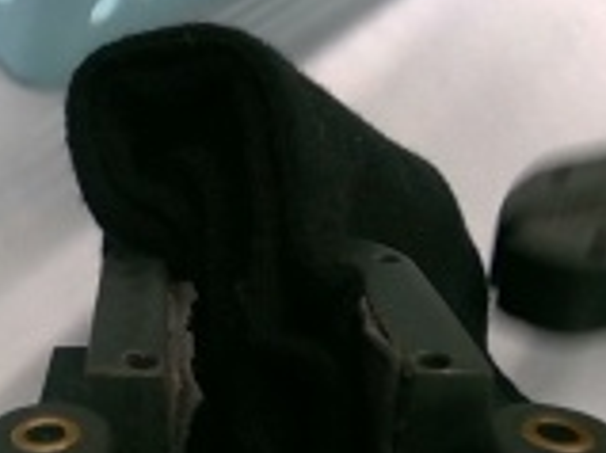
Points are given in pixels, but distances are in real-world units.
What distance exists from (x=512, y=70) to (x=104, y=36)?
125 mm

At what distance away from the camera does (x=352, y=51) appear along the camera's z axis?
8.39 inches

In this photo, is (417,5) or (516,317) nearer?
(516,317)

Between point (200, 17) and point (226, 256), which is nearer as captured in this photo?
point (226, 256)

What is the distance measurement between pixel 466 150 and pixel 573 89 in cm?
5.4

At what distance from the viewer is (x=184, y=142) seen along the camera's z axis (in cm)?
8.2

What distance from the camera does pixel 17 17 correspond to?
145 millimetres

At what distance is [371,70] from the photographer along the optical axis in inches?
8.39

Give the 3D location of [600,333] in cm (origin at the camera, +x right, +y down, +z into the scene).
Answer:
(4.3, 1.6, 13.1)

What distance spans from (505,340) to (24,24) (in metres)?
0.120

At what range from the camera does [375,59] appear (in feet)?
0.710

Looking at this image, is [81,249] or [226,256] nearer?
[226,256]

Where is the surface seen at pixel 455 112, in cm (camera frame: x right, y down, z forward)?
(3.7, -2.9, 22.0)

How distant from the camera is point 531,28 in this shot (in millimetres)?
257

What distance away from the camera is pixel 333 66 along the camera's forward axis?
0.678ft

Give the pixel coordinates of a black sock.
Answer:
(264,237)

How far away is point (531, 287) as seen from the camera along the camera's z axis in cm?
12.7

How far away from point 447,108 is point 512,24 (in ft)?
0.161
